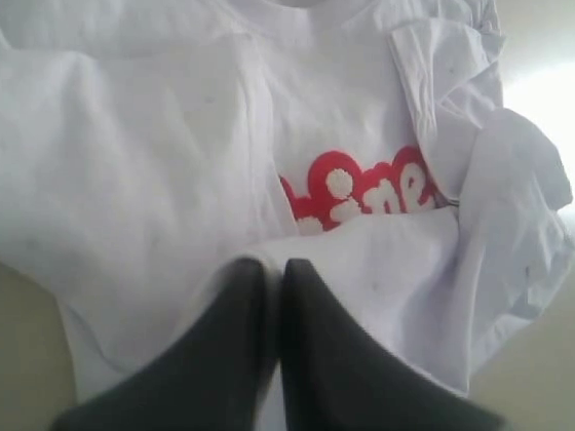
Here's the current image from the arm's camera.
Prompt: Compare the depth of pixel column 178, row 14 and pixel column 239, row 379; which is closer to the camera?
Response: pixel column 239, row 379

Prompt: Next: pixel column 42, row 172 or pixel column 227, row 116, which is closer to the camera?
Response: pixel column 42, row 172

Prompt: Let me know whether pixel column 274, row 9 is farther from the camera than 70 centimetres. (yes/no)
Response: no

